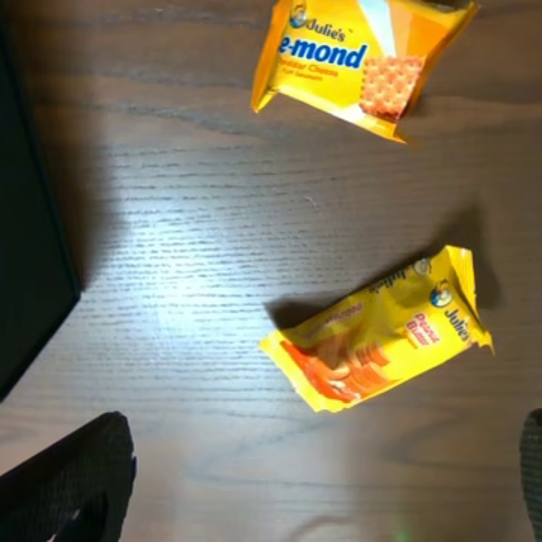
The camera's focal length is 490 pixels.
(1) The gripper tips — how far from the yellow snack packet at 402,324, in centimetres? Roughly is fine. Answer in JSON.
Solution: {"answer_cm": 15}
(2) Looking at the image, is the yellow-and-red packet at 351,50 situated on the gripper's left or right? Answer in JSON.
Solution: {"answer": "right"}
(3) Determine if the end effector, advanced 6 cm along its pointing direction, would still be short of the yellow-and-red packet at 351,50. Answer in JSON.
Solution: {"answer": true}
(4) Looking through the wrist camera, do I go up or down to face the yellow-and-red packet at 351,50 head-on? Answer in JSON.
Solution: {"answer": "up"}
